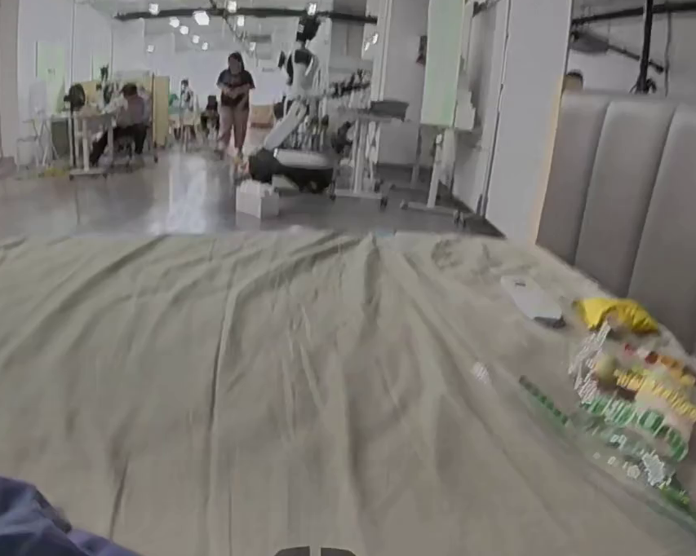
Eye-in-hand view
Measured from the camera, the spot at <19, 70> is 4.914 metres away.
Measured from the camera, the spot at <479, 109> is 3.453 metres away.
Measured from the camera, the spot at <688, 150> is 0.533 metres away.
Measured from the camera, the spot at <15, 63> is 4.844 metres away.
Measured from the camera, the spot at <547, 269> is 0.702 metres away.
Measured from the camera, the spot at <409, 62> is 4.933 metres away.
